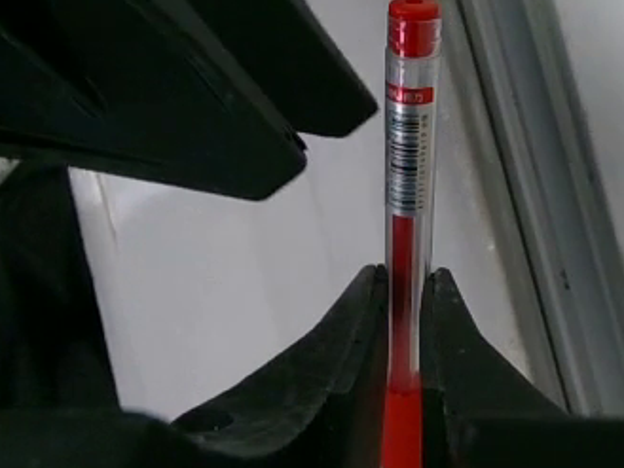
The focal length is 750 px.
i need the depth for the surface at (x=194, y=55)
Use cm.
I'd say 12.8 cm.
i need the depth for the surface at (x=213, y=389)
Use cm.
I'd say 65.7 cm.
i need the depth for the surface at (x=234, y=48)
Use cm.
I'd say 17.9 cm.
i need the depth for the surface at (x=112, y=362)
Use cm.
I'd say 87.2 cm.
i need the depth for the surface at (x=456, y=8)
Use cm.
I'd say 35.0 cm.
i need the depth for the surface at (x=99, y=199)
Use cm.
I'd say 80.8 cm.
